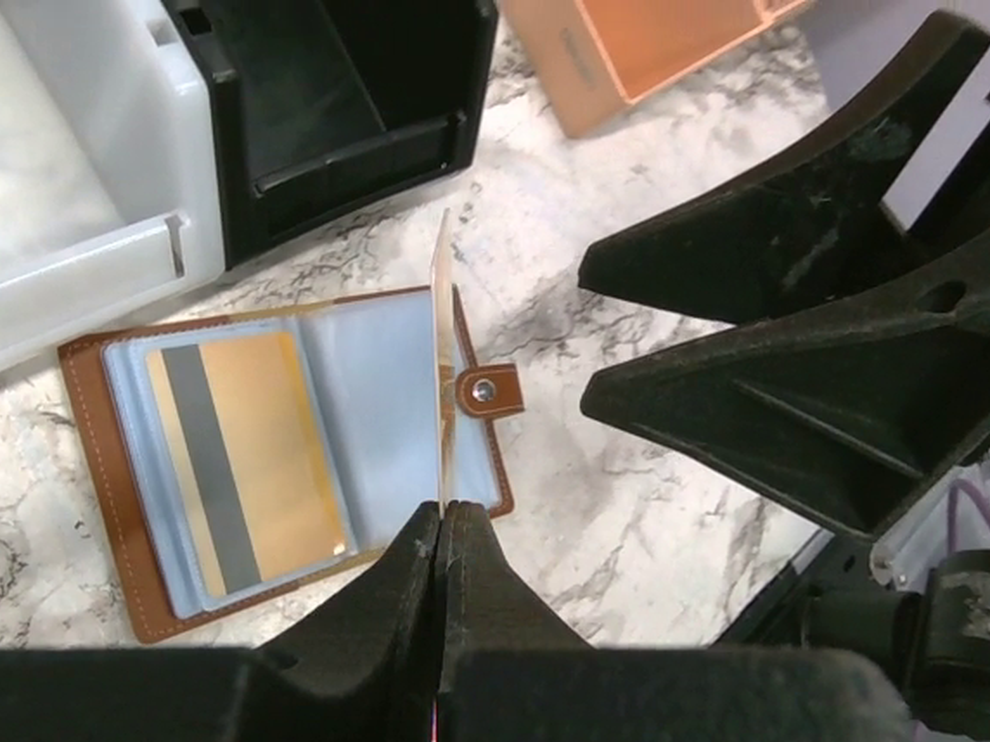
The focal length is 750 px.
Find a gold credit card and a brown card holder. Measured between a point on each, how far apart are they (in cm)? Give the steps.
Gold credit card: at (248, 457), depth ~ 26.3 cm
Brown card holder: at (488, 388), depth ~ 31.1 cm
Gap in the image plane ~ 8.9 cm
Depth gap = 31.1 - 26.3 = 4.8 cm
Straight-line distance = sqrt(gap in the image plane**2 + depth gap**2) = sqrt(8.9**2 + 4.8**2) = 10.1 cm
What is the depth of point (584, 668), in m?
0.033
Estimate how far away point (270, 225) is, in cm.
25.3
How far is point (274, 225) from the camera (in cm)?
25.4
